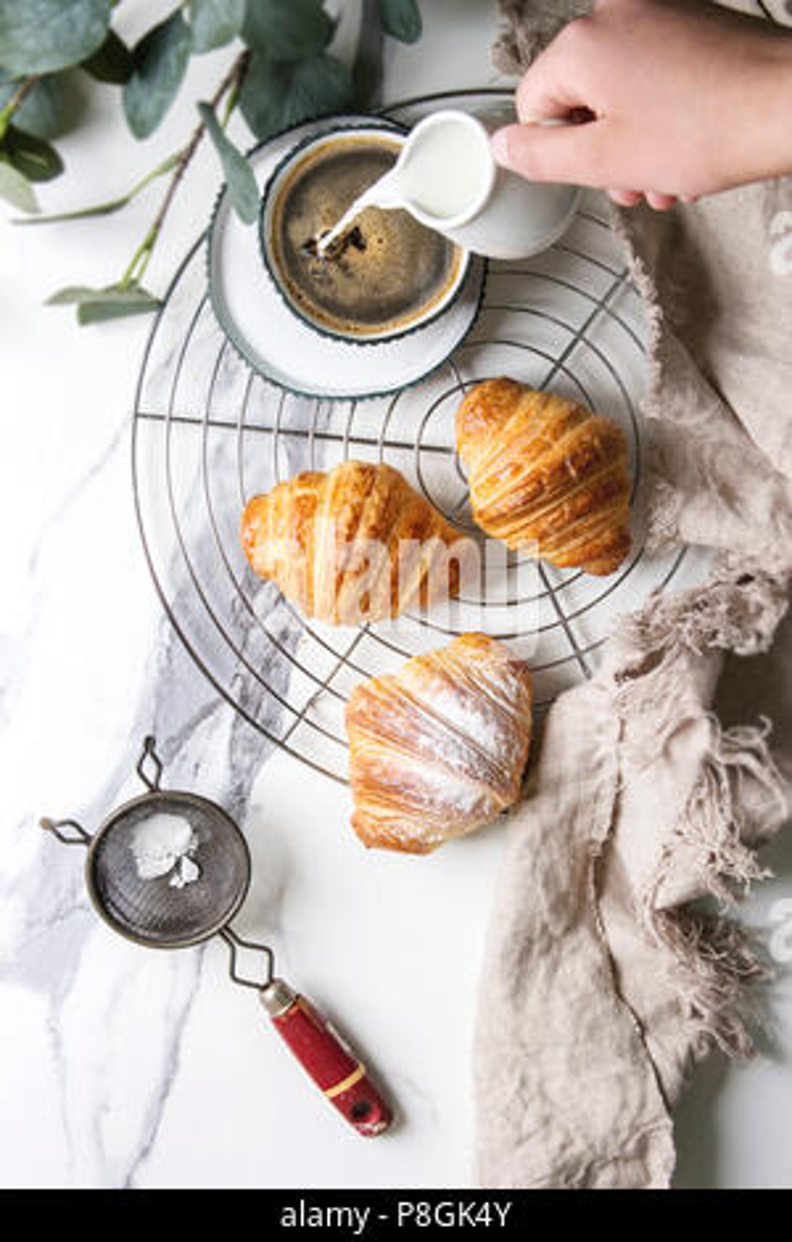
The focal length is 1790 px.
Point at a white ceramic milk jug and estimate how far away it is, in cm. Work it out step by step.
Pixel: (468, 191)
Opposite edges: (394, 167), (568, 223)
Size in pixels = sqrt((568 - 394)^2 + (223 - 167)^2) = 183 px
Actual size ≈ 8.8 cm
Distance from the camera = focal length * actual size / size in pixels = 1790 * 8.8 / 183 = 86.1 cm
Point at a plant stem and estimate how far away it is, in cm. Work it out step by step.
Pixel: (180, 173)
Opposite edges: (125, 286), (246, 51)
Size in pixels = sqrt((246 - 125)^2 + (286 - 51)^2) = 264 px
Actual size ≈ 14.2 cm
Distance from the camera = focal length * actual size / size in pixels = 1790 * 14.2 / 264 = 96.3 cm
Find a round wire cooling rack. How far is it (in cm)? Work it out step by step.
Pixel: (413, 434)
Opposite edges: (165, 603), (640, 339)
Size in pixels = sqrt((640 - 165)^2 + (603 - 339)^2) = 543 px
Actual size ≈ 30.6 cm
Distance from the camera = focal length * actual size / size in pixels = 1790 * 30.6 / 543 = 100.9 cm
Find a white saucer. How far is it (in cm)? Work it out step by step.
Pixel: (297, 339)
Opposite edges: (209, 239), (421, 379)
Size in pixels = sqrt((421 - 209)^2 + (379 - 239)^2) = 254 px
Actual size ≈ 13.8 cm
Distance from the camera = focal length * actual size / size in pixels = 1790 * 13.8 / 254 = 97.3 cm
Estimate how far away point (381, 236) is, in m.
0.959
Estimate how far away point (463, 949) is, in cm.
99.7
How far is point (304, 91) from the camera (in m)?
0.948
